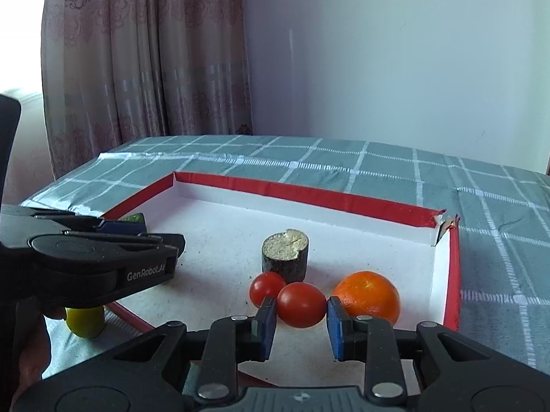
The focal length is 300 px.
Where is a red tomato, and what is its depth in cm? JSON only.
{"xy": [300, 304], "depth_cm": 13.8}
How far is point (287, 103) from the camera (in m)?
1.163
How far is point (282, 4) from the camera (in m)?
0.932
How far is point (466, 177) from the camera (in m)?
0.410
